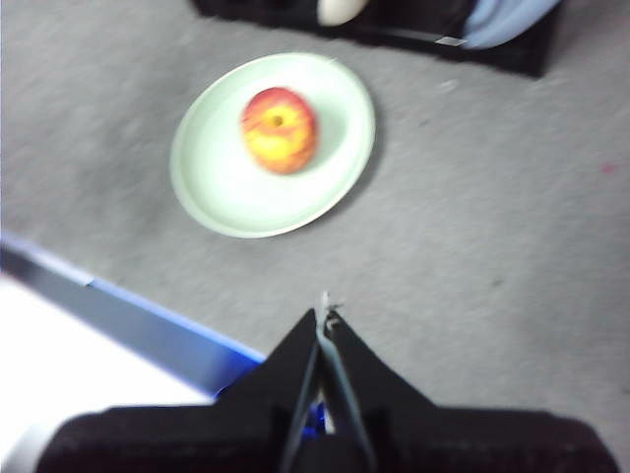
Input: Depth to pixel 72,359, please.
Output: around 41.6 centimetres
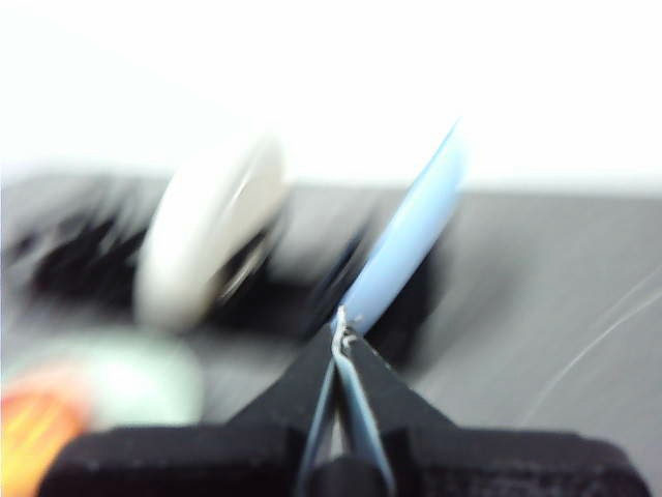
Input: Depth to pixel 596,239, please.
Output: around 51.0 centimetres
